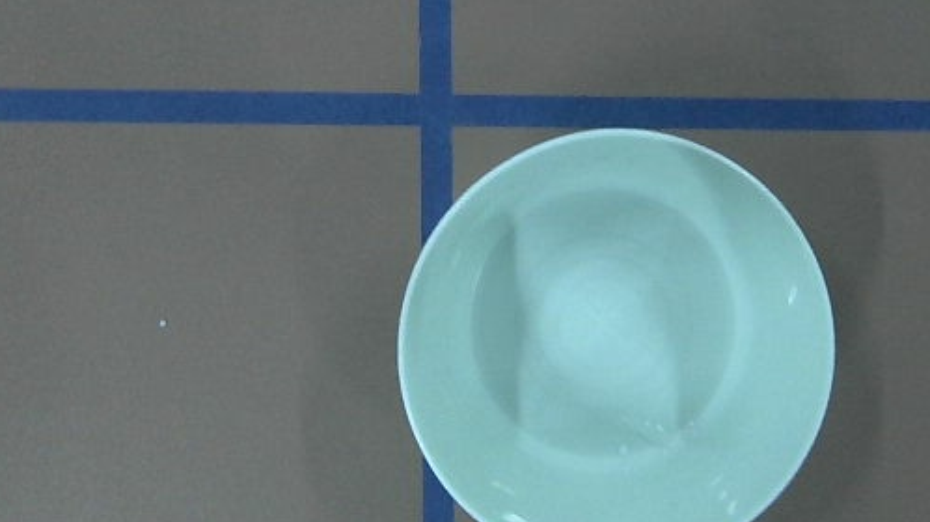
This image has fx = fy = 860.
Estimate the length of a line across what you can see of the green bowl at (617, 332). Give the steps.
Actual size ≈ 12.1 cm
Opposite edges: (422, 446), (812, 251)
Apparent size = sqrt((812 - 422)^2 + (446 - 251)^2) = 436 px
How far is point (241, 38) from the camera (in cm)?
27.0
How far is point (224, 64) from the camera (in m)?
0.27
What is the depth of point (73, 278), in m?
0.27
